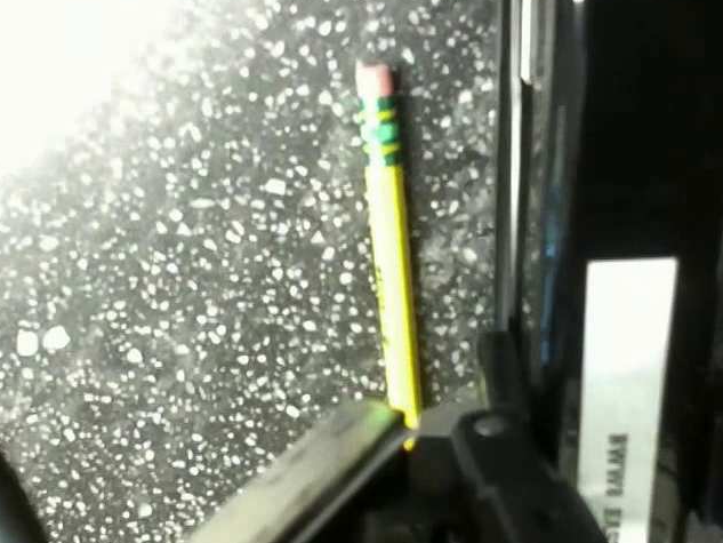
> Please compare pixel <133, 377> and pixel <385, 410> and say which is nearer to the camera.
Pixel <385, 410>.
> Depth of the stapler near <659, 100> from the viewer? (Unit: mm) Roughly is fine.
Estimated at 107 mm.
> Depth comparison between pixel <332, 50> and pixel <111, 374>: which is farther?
I'd go with pixel <111, 374>.
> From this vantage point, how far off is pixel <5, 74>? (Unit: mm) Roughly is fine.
Roughly 177 mm from the viewpoint.
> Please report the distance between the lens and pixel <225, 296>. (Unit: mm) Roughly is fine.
Approximately 187 mm.
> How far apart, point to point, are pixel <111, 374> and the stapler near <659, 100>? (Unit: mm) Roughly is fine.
About 140 mm apart.
